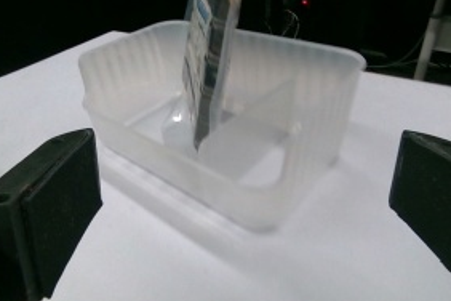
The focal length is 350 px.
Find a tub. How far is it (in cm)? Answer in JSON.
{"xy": [322, 101], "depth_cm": 22.8}
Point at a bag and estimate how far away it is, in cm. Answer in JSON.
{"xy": [211, 29], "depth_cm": 22.8}
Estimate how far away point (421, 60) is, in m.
1.494
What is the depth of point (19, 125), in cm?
41.6
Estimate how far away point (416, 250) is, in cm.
23.0
